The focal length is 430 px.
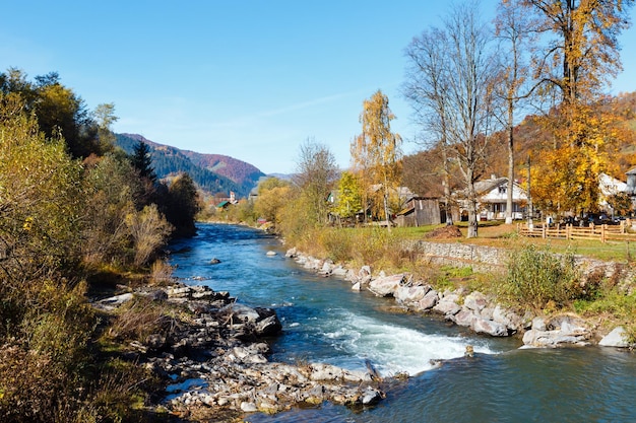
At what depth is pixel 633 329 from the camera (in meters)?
14.4

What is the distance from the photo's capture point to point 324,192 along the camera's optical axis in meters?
48.4

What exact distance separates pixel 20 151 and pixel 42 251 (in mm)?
2318

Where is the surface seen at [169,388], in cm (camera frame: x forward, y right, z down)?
(1132, -392, 465)

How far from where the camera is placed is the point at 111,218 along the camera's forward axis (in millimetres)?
27703

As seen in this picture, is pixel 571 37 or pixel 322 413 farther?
pixel 571 37

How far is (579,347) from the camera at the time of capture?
48.4ft

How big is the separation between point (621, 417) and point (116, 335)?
13614 mm

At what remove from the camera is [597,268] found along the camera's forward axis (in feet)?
58.0

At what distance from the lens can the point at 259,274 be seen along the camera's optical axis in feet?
104

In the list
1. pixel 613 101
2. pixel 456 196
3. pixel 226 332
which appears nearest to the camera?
pixel 226 332

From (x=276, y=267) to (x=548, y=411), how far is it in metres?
25.9

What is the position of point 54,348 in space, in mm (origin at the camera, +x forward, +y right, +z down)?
(8867, -5434, 2827)

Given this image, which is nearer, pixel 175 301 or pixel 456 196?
pixel 175 301

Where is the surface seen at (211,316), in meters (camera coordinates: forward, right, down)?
(17.94, -4.43, 4.41)

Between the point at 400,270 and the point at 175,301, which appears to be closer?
the point at 175,301

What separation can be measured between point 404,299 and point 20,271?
16.6 meters

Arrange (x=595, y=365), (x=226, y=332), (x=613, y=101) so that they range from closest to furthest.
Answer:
(x=595, y=365), (x=226, y=332), (x=613, y=101)

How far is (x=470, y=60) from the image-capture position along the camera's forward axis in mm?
28609

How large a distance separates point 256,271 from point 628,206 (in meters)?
24.6

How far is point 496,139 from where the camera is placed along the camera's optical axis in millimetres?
31094

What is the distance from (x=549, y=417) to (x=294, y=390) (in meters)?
6.35

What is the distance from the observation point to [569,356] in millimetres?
14016
